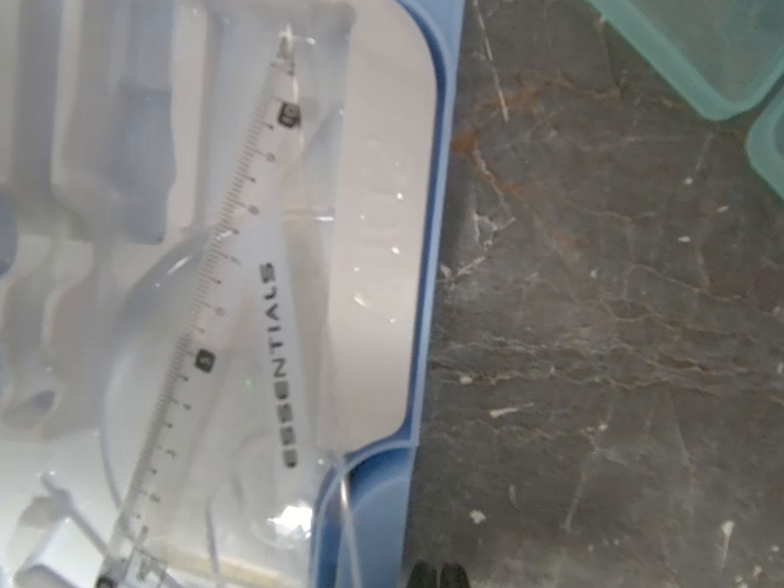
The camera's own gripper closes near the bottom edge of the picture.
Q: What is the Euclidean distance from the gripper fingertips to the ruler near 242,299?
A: The gap is 6.9 cm.
